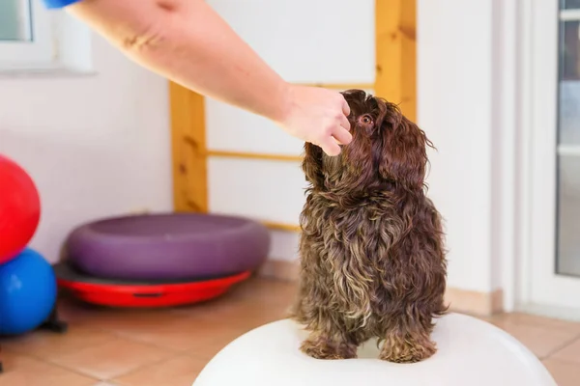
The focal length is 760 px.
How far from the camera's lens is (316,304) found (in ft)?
5.28

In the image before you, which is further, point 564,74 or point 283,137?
point 283,137

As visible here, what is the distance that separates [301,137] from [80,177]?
219 centimetres

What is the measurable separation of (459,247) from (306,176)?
55.1 inches

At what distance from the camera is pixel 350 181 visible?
144 centimetres

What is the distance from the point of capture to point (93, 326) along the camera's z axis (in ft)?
9.04

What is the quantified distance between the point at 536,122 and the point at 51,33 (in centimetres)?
201

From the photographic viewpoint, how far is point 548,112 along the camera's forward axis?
2672 millimetres

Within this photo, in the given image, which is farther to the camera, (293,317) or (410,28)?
(410,28)

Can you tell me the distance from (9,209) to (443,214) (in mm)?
1506

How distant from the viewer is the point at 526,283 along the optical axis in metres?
2.80

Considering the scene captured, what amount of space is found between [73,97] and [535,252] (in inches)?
76.1

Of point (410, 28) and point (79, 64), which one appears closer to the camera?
point (410, 28)

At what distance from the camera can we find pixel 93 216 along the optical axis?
10.7ft

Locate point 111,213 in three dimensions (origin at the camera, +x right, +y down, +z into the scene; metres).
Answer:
(-0.79, 0.09, 3.35)

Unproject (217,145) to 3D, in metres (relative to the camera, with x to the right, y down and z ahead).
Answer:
(-0.33, -0.22, 3.44)

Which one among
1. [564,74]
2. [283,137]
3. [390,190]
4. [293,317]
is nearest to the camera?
[390,190]

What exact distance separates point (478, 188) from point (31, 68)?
6.05 feet

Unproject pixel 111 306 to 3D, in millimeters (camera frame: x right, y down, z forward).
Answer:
(-707, 450, 2992)

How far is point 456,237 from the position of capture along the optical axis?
277cm

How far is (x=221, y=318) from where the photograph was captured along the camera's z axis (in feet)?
9.24

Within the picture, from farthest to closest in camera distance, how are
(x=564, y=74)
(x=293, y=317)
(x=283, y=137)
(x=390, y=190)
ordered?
(x=283, y=137), (x=564, y=74), (x=293, y=317), (x=390, y=190)

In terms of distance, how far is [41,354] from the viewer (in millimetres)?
2465
